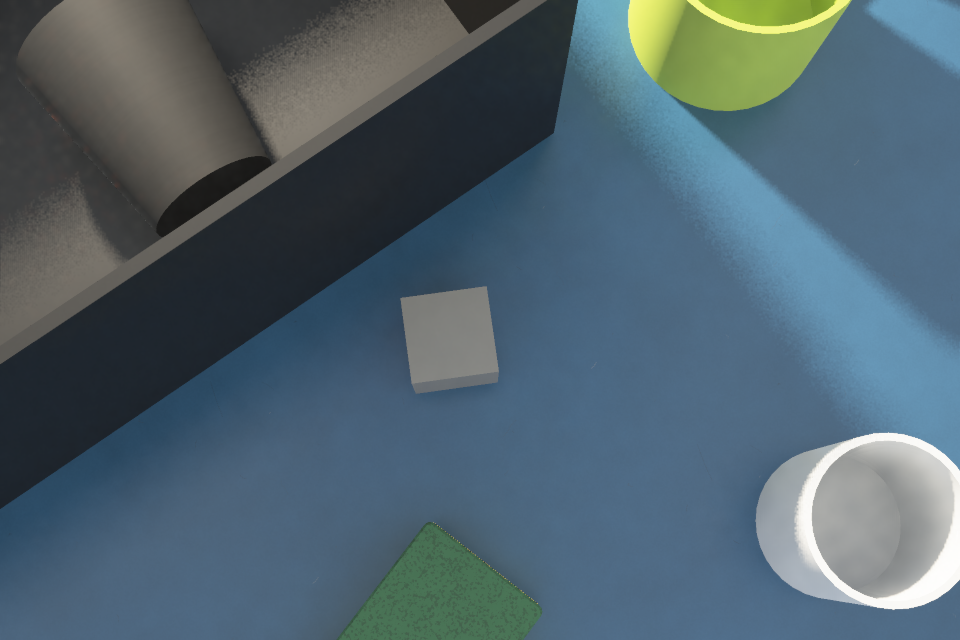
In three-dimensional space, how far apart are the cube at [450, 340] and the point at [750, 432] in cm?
about 14.6 cm
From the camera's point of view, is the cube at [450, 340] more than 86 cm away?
no
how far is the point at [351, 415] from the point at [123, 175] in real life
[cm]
about 14.6 cm
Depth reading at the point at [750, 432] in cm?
about 58.0 cm
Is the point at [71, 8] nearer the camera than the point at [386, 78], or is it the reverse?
the point at [71, 8]
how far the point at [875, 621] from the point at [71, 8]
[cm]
about 43.5 cm
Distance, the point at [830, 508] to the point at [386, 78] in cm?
about 28.6 cm
